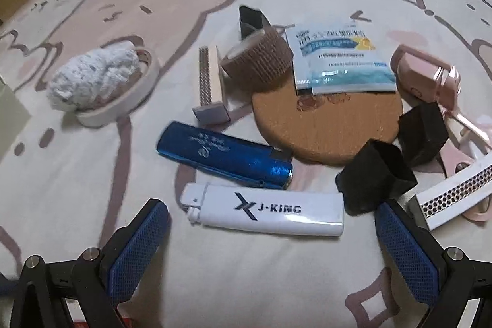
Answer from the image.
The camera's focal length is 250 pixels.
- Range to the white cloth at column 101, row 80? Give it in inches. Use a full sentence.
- The depth of the white cloth at column 101, row 80 is 5.8 inches.
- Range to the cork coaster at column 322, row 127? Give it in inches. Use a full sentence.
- The depth of the cork coaster at column 322, row 127 is 5.2 inches.
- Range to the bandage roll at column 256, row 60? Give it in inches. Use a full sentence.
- The depth of the bandage roll at column 256, row 60 is 5.5 inches.
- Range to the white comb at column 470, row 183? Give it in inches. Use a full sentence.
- The depth of the white comb at column 470, row 183 is 3.5 inches.
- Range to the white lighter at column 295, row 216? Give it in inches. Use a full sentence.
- The depth of the white lighter at column 295, row 216 is 4.1 inches.
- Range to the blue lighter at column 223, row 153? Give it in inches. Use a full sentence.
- The depth of the blue lighter at column 223, row 153 is 5.0 inches.
